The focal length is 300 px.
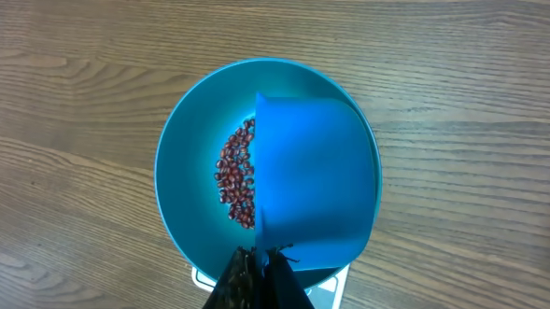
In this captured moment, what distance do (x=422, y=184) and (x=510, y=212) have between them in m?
0.071

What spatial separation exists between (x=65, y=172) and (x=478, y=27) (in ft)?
1.596

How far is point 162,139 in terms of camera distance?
0.231 m

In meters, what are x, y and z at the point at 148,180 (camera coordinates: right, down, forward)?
(-0.150, 0.031, 0.352)

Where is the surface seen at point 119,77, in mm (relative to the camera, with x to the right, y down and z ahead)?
(-193, -96, 368)

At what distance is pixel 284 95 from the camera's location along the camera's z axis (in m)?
0.263

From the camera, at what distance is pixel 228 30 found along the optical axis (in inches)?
13.09

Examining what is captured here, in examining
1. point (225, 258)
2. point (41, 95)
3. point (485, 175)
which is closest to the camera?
point (225, 258)

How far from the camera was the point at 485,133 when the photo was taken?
26.7 cm

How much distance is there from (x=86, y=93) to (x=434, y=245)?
431mm

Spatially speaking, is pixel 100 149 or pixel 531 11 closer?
pixel 531 11

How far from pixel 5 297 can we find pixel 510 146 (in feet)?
2.066

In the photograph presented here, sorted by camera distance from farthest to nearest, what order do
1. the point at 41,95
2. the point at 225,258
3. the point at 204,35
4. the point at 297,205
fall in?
the point at 41,95 → the point at 204,35 → the point at 225,258 → the point at 297,205

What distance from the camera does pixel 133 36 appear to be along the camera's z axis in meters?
0.364

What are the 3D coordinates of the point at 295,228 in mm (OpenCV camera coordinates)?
(7, 25, 103)

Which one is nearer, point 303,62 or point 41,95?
point 303,62

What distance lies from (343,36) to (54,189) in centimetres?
40.4

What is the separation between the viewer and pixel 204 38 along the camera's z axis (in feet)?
1.114

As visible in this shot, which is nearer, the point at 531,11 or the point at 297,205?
the point at 297,205

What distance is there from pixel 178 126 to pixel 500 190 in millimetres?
277

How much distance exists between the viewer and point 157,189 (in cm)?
23.2

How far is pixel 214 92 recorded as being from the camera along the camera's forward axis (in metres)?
0.240

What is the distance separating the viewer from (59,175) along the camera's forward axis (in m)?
0.388
